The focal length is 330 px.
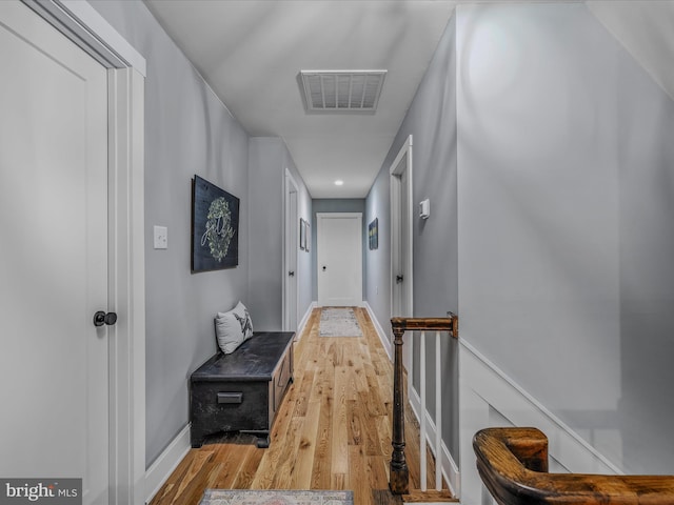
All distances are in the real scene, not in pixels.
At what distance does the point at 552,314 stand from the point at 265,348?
6.26ft

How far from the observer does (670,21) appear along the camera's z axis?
4.21 ft

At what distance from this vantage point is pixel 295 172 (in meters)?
4.54

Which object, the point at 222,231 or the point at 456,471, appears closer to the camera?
the point at 456,471

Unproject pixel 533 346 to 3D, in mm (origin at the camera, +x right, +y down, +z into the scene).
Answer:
(947, 454, 1592)

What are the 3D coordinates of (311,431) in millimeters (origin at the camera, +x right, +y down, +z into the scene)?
(-170, 1186, 2182)

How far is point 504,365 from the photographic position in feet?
5.21

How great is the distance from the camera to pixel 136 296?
1.49 meters

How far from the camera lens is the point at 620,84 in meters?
1.54

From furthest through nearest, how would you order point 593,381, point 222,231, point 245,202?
point 245,202, point 222,231, point 593,381

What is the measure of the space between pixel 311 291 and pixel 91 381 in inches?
219

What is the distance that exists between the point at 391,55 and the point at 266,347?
221 centimetres

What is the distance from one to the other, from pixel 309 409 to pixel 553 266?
6.23ft

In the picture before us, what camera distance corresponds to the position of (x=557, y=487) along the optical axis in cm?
41

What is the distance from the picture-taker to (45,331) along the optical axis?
3.83 ft

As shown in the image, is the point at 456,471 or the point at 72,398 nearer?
the point at 72,398

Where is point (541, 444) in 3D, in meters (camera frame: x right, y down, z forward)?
(0.33, 0.31, 0.54)

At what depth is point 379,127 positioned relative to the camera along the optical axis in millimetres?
3188

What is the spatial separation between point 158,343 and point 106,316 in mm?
369

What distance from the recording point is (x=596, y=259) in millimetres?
1574

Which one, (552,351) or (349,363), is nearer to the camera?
(552,351)

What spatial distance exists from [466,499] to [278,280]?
7.67 ft

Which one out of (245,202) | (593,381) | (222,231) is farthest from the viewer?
(245,202)
